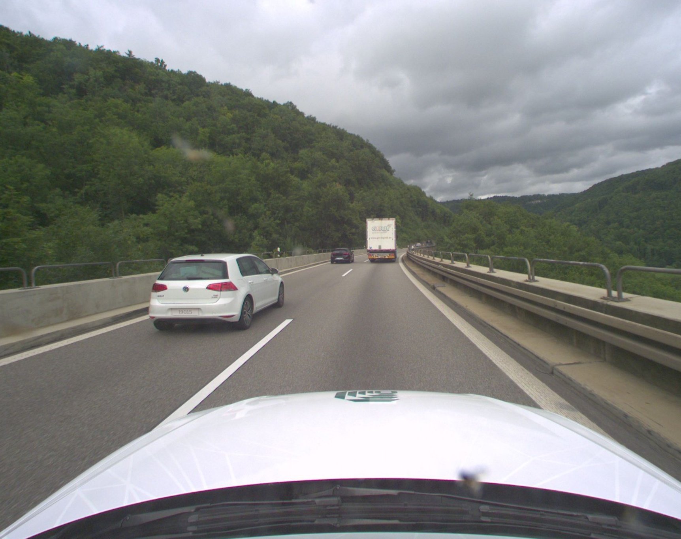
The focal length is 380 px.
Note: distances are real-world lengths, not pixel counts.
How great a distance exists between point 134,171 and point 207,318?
52015 mm

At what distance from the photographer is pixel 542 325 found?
597cm

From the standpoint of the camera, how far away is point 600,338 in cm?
418

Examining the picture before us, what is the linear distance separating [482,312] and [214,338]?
5199 mm

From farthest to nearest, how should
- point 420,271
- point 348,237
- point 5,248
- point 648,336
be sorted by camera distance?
1. point 348,237
2. point 420,271
3. point 5,248
4. point 648,336

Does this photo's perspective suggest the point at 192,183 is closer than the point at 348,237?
Yes

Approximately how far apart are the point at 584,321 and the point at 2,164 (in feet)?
201

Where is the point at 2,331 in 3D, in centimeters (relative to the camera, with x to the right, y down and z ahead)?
(-558, 100, 675)

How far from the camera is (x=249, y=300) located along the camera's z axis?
749cm

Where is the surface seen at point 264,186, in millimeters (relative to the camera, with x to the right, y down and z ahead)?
(-12917, -14171, 66270)

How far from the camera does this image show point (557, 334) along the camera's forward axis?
550 cm

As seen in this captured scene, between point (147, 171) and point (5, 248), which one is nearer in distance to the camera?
point (5, 248)

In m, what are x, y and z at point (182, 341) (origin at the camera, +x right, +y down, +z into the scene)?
(-2.26, 1.02, 5.75)

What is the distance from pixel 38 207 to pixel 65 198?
908 centimetres

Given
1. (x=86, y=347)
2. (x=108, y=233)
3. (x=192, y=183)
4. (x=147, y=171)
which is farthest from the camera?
(x=192, y=183)

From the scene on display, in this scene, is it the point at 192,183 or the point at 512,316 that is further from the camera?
the point at 192,183

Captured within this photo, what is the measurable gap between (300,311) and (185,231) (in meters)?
46.2

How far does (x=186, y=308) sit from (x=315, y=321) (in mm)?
2859

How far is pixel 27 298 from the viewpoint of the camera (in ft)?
23.6

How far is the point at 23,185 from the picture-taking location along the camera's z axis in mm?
44972

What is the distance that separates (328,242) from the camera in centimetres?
7011

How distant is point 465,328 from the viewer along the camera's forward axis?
6.95 meters

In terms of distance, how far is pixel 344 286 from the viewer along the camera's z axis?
1472 centimetres
